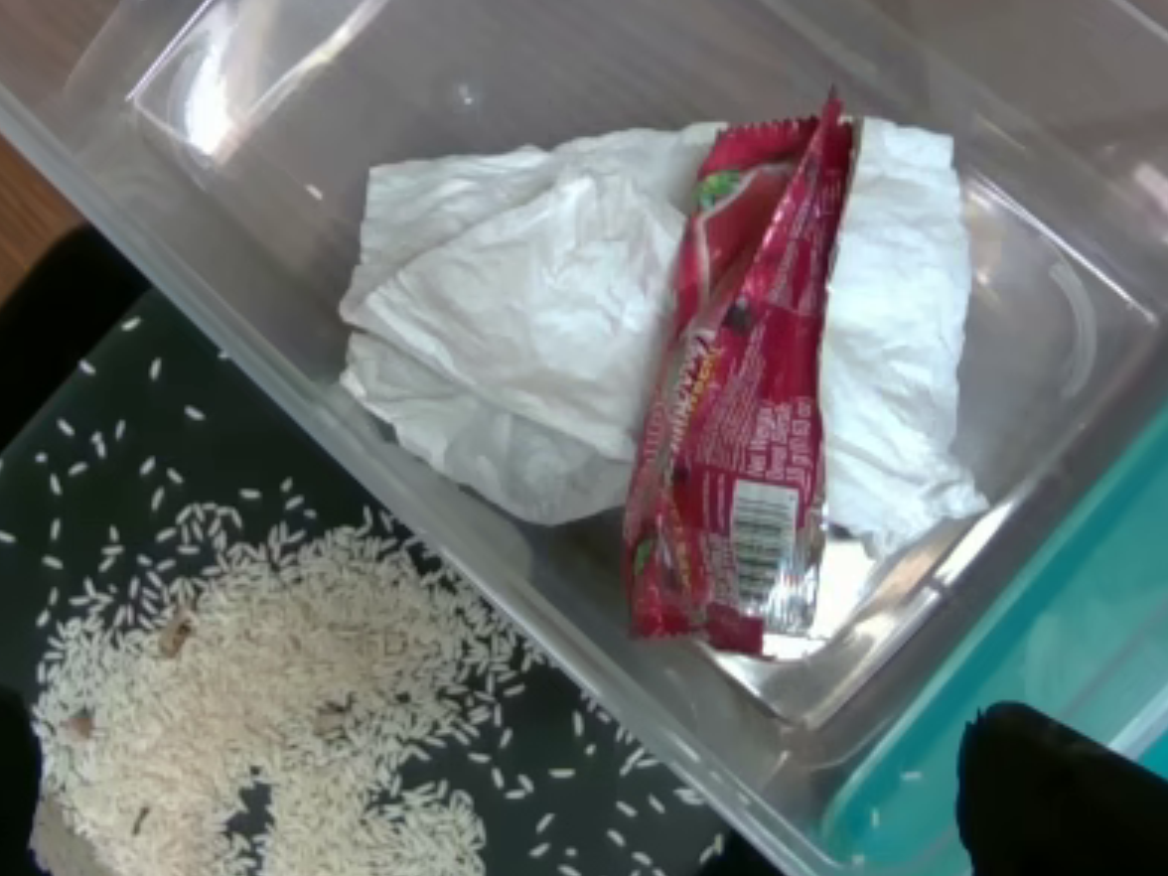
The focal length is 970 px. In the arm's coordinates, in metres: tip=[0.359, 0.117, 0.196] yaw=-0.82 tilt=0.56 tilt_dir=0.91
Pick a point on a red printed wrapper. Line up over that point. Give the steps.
Red printed wrapper: pixel (728, 472)
Where the gripper would land: (547, 617)
Error right in the picture ≈ 0.042 m
Error up in the picture ≈ 0.030 m
Picture right, in the arm's axes = (cos(yaw), sin(yaw)) = (cos(-0.82), sin(-0.82)) = (0.682, -0.731)
Picture up, in the arm's axes = (-sin(yaw), cos(yaw)) = (0.731, 0.682)
Move = error right * picture right + error up * picture up = 0.042 * (0.682, -0.731) + 0.030 * (0.731, 0.682) = (0.051, -0.010) m
New position = tip + move = (0.359, 0.117) + (0.051, -0.010) = (0.410, 0.107) m
Distance to move = sqrt(0.051^2 + (-0.010)^2) = 0.052 m
Lined up to begin with (within 0.02 m)? 0.052 >= 0.02, so no
